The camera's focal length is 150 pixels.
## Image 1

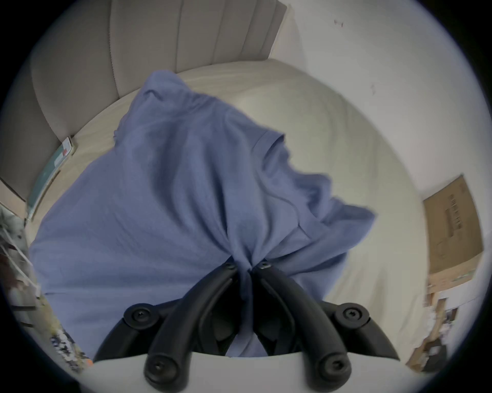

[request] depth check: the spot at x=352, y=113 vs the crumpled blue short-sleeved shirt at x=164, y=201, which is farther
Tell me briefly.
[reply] the spot at x=352, y=113
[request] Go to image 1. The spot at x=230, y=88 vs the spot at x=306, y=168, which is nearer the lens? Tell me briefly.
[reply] the spot at x=306, y=168
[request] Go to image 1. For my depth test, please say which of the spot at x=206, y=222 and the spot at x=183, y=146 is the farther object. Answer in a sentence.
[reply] The more distant is the spot at x=183, y=146.
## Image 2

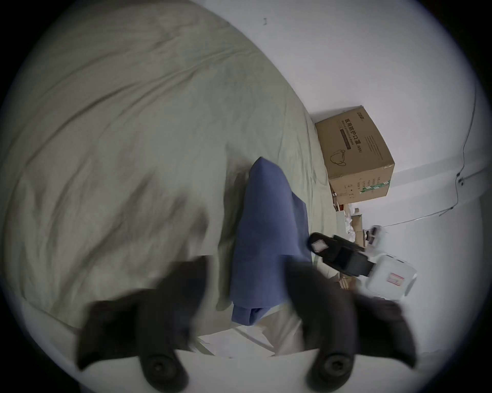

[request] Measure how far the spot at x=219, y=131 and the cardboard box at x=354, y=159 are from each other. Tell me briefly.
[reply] ~97.8 cm
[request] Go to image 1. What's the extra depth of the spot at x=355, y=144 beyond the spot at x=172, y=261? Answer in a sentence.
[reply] Depth difference is 19.7 cm.
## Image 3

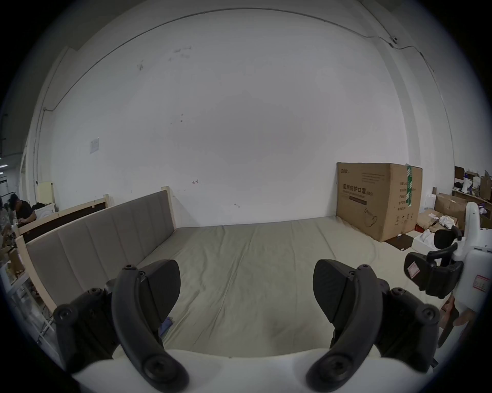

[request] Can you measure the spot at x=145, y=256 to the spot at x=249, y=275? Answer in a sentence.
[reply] It comes to 64.7 cm.
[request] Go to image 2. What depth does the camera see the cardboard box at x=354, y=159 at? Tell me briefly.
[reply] Close to 78.3 cm.
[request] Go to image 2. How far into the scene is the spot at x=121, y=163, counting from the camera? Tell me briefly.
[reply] About 9.3 cm from the camera.
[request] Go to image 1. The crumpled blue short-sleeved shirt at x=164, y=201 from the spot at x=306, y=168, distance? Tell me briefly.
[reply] Straight line: 19.3 cm.
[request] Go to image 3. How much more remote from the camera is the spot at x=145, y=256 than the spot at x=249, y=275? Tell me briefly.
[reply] Something like 13.0 cm.
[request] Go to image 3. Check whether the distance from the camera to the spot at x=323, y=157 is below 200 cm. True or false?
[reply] True.
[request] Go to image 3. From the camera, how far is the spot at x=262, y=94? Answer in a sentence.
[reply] The depth is 101.8 cm.
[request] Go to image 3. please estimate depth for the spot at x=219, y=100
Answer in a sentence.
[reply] The spot at x=219, y=100 sits about 102.9 cm away.
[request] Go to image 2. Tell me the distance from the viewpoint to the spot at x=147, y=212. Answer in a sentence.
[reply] The depth is 10.6 cm.
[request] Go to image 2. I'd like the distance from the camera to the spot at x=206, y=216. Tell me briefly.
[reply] 15.3 cm or so.
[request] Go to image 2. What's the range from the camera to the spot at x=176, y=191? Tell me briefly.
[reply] Depth: 13.2 cm.
